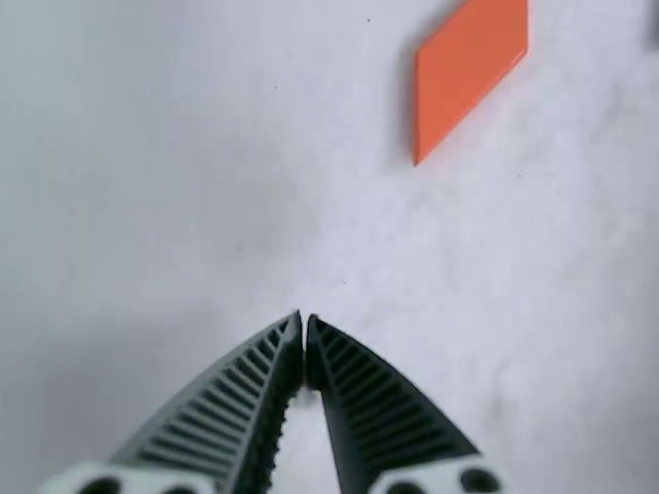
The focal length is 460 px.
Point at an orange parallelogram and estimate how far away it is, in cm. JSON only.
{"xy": [470, 75], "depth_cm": 14.2}
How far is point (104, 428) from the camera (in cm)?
16.2
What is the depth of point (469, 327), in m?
0.154
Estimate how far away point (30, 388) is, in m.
0.163
